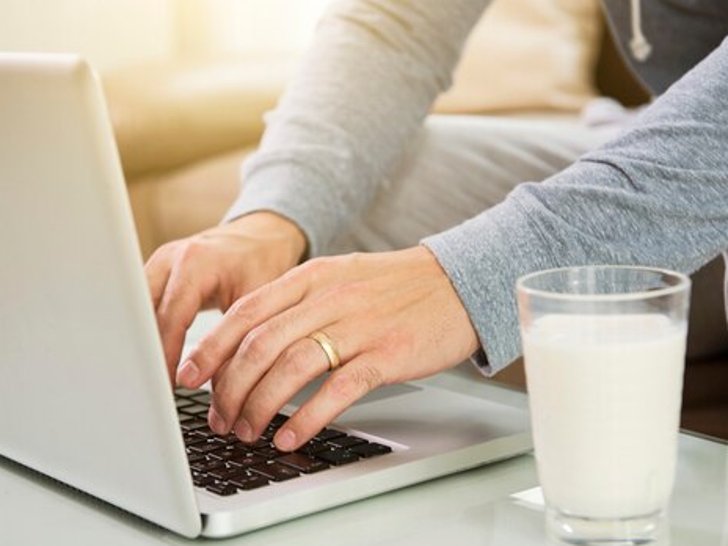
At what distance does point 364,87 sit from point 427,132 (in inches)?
4.8

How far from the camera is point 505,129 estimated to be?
1.36 m

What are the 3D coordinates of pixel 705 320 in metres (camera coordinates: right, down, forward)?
(0.32, 0.04, 1.26)

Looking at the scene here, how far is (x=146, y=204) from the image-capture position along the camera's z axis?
2047 millimetres

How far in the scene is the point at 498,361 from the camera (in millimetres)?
807

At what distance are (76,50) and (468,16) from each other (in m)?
2.18

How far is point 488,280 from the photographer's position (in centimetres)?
80

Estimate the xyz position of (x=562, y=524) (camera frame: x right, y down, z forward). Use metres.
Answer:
(0.09, 0.12, 0.63)

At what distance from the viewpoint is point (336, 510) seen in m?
0.69

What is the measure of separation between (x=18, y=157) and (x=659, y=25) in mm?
896

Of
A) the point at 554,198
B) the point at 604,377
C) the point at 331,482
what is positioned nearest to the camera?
the point at 604,377

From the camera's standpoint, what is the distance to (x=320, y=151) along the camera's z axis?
1.16m

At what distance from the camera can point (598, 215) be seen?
2.75 ft

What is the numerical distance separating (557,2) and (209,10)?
131cm

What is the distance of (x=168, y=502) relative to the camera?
25.2 inches

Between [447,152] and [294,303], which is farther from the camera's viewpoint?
[447,152]

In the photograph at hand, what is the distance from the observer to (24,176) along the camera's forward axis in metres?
0.62

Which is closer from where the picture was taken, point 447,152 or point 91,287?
point 91,287

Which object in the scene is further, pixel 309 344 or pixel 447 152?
pixel 447 152

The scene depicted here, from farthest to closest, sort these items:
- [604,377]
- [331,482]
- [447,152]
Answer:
1. [447,152]
2. [331,482]
3. [604,377]

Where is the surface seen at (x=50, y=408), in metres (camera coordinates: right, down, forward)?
(-0.16, 0.07, 0.71)

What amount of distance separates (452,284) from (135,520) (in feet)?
0.76

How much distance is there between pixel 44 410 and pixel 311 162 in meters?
0.48
